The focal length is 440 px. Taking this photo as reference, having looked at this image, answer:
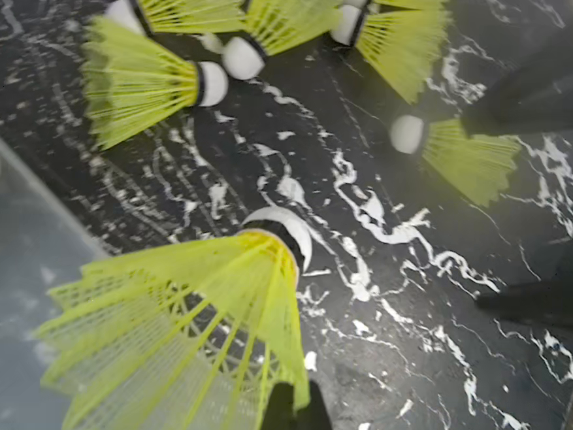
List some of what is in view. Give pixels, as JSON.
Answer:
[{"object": "neon yellow plastic shuttlecock", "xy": [187, 331]}]

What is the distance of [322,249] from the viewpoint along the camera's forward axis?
0.953 feet

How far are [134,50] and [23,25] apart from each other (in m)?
0.084

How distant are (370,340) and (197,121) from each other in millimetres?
172

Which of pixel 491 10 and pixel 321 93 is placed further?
pixel 491 10

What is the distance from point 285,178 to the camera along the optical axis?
0.289m

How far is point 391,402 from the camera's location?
0.954ft

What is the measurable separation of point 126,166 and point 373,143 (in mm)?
168

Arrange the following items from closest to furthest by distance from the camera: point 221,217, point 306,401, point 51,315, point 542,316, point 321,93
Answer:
point 306,401, point 542,316, point 51,315, point 221,217, point 321,93

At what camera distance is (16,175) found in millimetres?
241

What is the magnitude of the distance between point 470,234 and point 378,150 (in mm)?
92

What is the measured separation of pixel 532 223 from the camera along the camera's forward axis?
34.9 centimetres

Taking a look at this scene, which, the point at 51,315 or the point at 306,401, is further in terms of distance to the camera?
the point at 51,315

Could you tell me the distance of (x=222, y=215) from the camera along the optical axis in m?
0.273

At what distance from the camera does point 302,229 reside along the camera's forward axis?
0.279 metres

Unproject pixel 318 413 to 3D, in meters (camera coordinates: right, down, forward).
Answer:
(0.006, 0.034, 0.088)

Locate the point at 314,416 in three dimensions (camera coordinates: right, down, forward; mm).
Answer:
(5, 34, 86)

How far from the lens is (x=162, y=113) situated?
246mm
